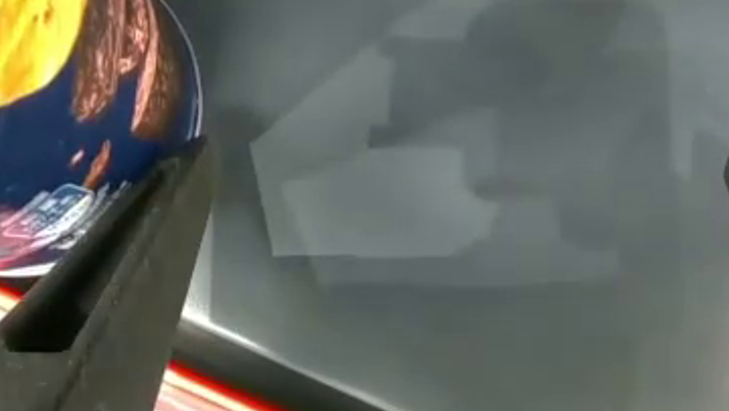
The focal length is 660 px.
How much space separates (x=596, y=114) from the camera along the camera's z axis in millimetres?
153

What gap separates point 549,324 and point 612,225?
2.7cm

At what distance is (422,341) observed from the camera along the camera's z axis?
0.15 metres

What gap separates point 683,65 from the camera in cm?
15.7

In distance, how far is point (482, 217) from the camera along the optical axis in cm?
14.9

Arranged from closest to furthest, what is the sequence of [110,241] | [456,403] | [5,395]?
1. [5,395]
2. [110,241]
3. [456,403]

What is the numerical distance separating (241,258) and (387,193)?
35mm

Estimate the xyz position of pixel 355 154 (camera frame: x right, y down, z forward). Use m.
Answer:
(-0.001, -0.011, 0.149)

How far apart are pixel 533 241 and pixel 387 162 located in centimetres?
3.7

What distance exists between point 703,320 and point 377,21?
0.10m

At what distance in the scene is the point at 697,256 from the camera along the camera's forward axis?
0.494 feet

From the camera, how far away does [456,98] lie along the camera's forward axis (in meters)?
0.15

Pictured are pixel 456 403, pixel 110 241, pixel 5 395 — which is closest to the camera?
pixel 5 395

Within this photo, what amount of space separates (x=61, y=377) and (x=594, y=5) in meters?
0.14

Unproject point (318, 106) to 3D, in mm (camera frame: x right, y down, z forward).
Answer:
(-9, -22, 149)

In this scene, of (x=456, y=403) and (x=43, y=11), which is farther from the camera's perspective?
(x=456, y=403)

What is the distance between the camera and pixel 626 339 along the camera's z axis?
0.15m

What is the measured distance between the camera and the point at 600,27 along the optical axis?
157 mm

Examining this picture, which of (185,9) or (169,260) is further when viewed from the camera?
(185,9)

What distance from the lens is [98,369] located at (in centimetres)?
8.3

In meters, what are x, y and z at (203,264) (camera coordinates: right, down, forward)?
(-0.034, 0.013, 0.147)

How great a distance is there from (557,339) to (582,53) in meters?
0.07

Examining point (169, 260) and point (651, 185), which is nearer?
point (169, 260)
